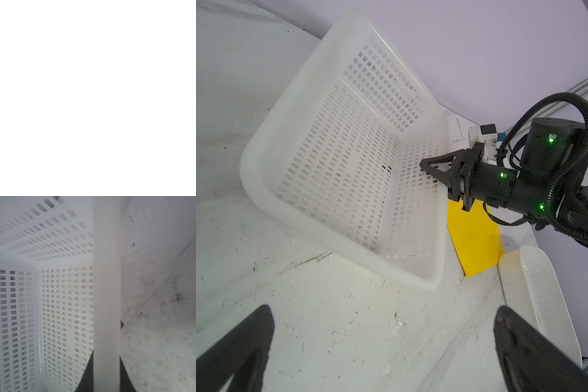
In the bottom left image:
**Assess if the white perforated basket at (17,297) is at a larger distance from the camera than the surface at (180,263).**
Yes.

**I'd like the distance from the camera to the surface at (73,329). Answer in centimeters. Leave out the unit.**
19.1

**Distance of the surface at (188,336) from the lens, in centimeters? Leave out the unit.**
10.5

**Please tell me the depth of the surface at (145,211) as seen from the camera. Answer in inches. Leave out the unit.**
4.8

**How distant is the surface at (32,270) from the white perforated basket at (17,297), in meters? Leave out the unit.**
0.051

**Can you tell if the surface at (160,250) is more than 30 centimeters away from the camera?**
No.

